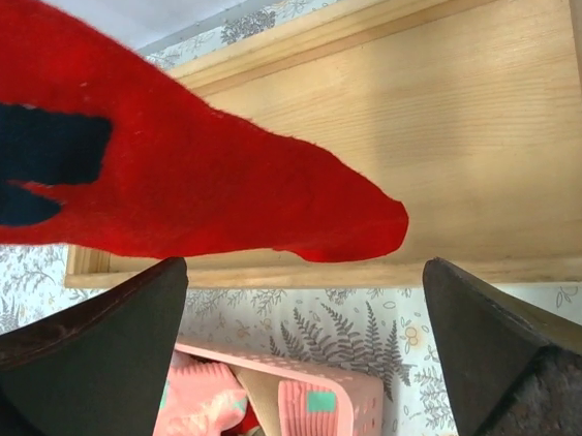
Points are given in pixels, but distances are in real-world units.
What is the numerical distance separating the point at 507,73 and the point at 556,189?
9.6 cm

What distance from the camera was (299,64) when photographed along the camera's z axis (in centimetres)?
44.2

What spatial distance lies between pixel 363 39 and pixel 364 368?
286 millimetres

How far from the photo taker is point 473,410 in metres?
0.104

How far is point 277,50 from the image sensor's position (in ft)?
1.407

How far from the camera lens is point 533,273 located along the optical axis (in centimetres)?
25.4

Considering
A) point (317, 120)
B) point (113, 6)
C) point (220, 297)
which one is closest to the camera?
point (317, 120)

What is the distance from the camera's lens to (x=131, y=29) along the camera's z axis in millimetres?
604

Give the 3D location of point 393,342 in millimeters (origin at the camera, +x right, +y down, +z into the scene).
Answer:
(80, 98, 349)

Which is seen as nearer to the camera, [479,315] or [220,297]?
[479,315]

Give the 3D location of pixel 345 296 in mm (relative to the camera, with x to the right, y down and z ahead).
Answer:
(47, 66, 379)

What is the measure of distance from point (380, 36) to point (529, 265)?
24.2 cm

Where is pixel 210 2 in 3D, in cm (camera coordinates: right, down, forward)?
(-9.7, -26.2, 54.0)

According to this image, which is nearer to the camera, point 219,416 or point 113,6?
point 219,416

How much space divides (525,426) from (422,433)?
0.916 ft

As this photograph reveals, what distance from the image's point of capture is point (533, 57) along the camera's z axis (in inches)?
12.46

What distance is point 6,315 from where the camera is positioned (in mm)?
717

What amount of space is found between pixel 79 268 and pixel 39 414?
51.4cm

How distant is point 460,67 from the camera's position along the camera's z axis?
34.8cm

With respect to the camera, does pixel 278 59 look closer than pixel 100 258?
Yes

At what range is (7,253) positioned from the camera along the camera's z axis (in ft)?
2.464

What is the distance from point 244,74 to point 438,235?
0.267m

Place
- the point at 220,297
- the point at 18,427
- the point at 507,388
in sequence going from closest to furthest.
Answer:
the point at 18,427, the point at 507,388, the point at 220,297
